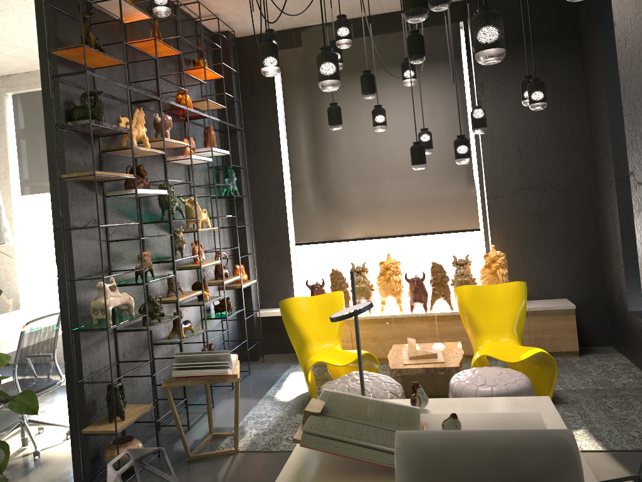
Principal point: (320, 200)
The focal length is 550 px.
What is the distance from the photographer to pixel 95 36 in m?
4.24

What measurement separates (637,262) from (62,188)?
4.93 meters

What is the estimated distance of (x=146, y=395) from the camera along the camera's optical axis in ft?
14.6

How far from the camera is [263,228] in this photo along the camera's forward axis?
269 inches

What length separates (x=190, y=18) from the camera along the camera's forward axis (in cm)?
601

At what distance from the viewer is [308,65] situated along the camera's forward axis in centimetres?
670

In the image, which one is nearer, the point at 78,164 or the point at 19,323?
the point at 19,323

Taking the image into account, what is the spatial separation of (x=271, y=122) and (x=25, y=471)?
4.52 m

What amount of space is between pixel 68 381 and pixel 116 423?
433 millimetres

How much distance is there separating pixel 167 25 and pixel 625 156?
455 cm

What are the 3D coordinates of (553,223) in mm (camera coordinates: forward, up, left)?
(5934, -246, -2486)

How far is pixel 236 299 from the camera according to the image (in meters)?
6.55

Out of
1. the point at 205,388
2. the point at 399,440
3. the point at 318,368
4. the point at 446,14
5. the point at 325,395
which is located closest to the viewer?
the point at 399,440

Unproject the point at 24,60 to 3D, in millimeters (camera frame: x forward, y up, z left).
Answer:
(3550, 897, 1900)

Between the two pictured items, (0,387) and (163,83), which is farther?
(163,83)

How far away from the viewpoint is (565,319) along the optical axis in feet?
18.2

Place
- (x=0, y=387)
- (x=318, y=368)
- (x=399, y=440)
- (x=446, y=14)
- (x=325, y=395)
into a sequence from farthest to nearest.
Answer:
1. (x=446, y=14)
2. (x=318, y=368)
3. (x=0, y=387)
4. (x=325, y=395)
5. (x=399, y=440)

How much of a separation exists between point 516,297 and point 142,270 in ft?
10.6

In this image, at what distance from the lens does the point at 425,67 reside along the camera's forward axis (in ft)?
21.1

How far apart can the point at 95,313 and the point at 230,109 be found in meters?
3.42

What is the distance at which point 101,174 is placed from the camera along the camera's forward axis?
3.70 m

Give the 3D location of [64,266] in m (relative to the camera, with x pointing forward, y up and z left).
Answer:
(3.74, -0.44, 1.73)

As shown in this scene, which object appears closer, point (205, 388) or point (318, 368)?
point (205, 388)
